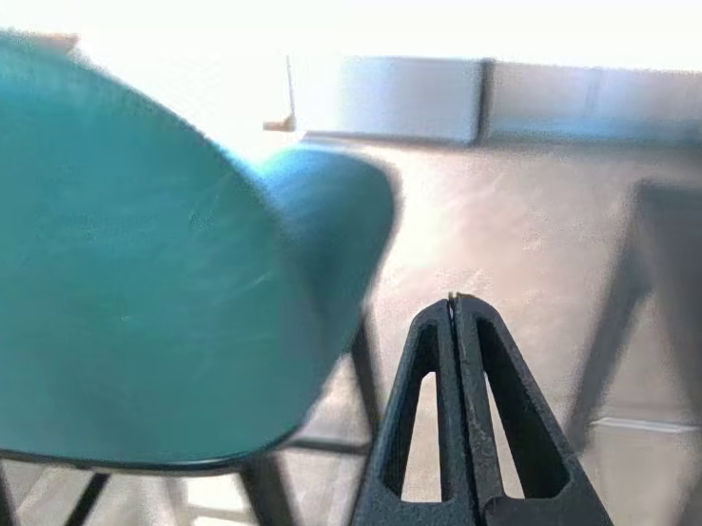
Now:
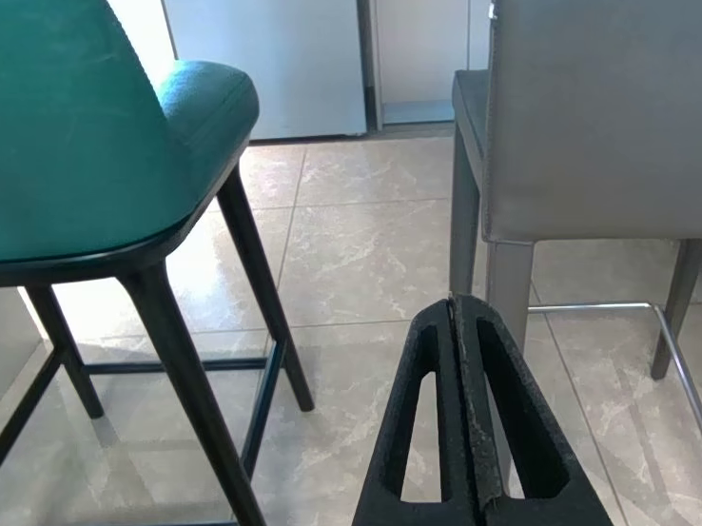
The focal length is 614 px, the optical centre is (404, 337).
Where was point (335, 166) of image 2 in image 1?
[434, 182]
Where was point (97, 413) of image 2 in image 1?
hidden
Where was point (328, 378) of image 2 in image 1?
[414, 456]
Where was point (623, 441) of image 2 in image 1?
out of view
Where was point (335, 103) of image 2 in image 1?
[439, 111]
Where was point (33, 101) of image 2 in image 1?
[160, 338]
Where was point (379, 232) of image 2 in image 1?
[478, 273]
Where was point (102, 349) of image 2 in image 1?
hidden
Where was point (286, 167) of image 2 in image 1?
hidden
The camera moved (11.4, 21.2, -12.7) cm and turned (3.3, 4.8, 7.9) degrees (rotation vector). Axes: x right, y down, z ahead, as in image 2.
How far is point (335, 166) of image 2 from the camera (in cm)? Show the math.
In image 1: (434, 182)
Lens distortion: small
Corrected for the turn = (434, 182) rotated by (-3.3, -4.8, -7.9) degrees = (364, 220)
Parallax in y = 220 − 166 = 54 px
Pixels from centre = 220 − 337 = -117 px
Depth = (focal length × move down − pixels from centre × move ahead) / parallax = (614 × 21.2 − (-117) × (-12.7)) / 54 = (13016.8 − 1485.9) / 54 = 11530.9 / 54 = 213.5 cm
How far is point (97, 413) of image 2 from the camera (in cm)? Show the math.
In image 1: hidden, so can't triangulate
Depth ≈ 119.5 cm
